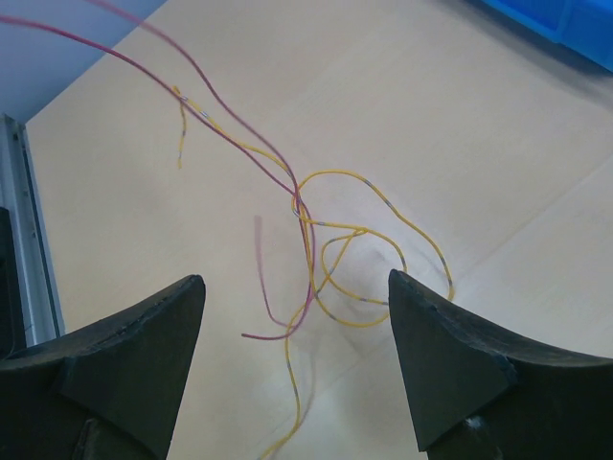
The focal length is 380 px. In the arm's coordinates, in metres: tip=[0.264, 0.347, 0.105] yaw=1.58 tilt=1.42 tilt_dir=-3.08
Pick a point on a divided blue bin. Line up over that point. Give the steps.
Divided blue bin: at (579, 24)
Spot straight below the gripper: (352, 335)
Error right in the image ≈ 0.149 m
Error up in the image ≈ 0.135 m
Image right, in the arm's axes = (cos(yaw), sin(yaw)) = (cos(1.58), sin(1.58)) = (-0.009, 1.000)
Image up, in the arm's axes = (-sin(yaw), cos(yaw)) = (-1.000, -0.009)
Move = error right * image right + error up * image up = 0.149 * (-0.009, 1.000) + 0.135 * (-1.000, -0.009) = (-0.136, 0.148) m
Goal = tip + move = (0.264, 0.347) + (-0.136, 0.148) = (0.128, 0.495) m
Distance to move = sqrt((-0.136)^2 + 0.148^2) = 0.201 m
Lined up before moving (within 0.02 m)? 0.201 >= 0.02, so no
